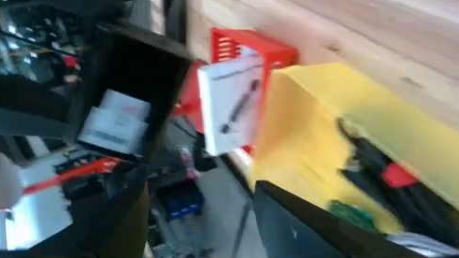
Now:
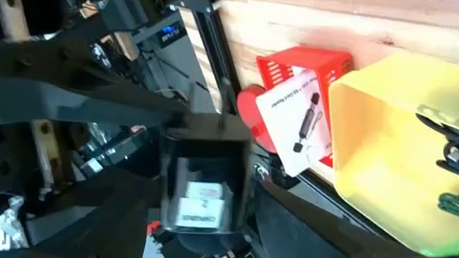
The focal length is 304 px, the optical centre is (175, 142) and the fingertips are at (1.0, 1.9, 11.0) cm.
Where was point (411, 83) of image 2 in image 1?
[343, 91]
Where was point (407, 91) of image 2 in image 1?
[337, 97]
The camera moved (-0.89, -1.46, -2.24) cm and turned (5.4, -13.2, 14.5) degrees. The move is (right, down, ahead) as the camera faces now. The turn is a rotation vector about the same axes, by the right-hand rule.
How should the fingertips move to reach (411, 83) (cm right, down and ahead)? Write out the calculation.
Same point in image 1: (343, 91)
Lens distortion: small
Without the rotation = (343, 91) rotated by (-5.4, 13.2, -14.5) degrees = (426, 58)
Shift in y = 58 − 83 = -25 px
Pixels from centre = 58 − 142 = -84 px
Depth = (focal length × move down − pixels from centre × move ahead) / shift = (304 × (-1.46) − (-84) × (-2.24)) / (-25) = (-443.84 − 188.16) / (-25) = -632 / (-25) = 25.3 cm
Right of the camera ≈ 19.9 cm
Down from the camera ≈ -4.9 cm
Offset = (right, down, depth) − fingertips = (19.9, -4.9, 25.3) − (1.0, 1.9, 11.0) = (18.9, -6.8, 14.3) cm
Between the fingers? no
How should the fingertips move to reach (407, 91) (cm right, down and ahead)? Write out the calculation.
Same point in image 1: (337, 97)
Lens distortion: small
Without the rotation = (337, 97) rotated by (-5.4, 13.2, -14.5) degrees = (420, 66)
Shift in y = 66 − 91 = -25 px
Pixels from centre = 66 − 142 = -76 px
Depth = (focal length × move down − pixels from centre × move ahead) / shift = (304 × (-1.46) − (-76) × (-2.24)) / (-25) = (-443.84 − 170.24) / (-25) = -614.08 / (-25) = 24.6 cm
Right of the camera ≈ 19.0 cm
Down from the camera ≈ -4.2 cm
Offset = (right, down, depth) − fingertips = (19.0, -4.2, 24.6) − (1.0, 1.9, 11.0) = (18.0, -6.1, 13.6) cm
Between the fingers? no
